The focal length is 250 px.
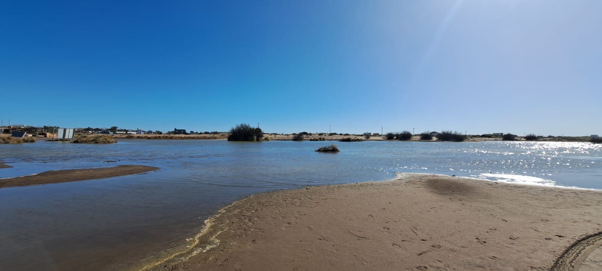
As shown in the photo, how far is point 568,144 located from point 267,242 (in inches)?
3341

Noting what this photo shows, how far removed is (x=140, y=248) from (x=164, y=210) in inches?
85.1

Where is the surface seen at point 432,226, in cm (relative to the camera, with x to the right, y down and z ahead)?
(253, 175, 473)

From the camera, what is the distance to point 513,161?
1933 cm

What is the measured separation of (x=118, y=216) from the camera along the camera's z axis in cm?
537

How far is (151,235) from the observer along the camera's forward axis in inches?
173

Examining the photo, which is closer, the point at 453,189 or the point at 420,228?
the point at 420,228

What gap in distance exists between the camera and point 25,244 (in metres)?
3.87

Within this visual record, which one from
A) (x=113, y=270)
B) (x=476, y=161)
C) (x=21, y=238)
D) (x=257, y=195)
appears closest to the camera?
(x=113, y=270)

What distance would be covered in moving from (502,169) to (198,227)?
16.8 m

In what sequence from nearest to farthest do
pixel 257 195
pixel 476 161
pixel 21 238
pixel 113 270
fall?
pixel 113 270, pixel 21 238, pixel 257 195, pixel 476 161

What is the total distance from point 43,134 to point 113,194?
8107 centimetres

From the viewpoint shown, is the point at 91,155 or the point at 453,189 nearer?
the point at 453,189

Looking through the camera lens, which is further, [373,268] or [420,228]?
[420,228]

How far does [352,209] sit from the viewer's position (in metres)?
5.90

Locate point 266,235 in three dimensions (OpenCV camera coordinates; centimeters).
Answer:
(-60, 175, 430)

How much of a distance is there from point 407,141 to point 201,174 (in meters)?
73.5

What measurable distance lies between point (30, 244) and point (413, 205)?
24.7 feet

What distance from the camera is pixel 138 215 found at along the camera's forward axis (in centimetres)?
547

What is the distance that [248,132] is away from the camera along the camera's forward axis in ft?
189

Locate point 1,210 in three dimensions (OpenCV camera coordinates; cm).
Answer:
(-683, 170, 561)

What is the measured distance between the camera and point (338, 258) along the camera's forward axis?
349cm

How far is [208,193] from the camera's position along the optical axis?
779cm
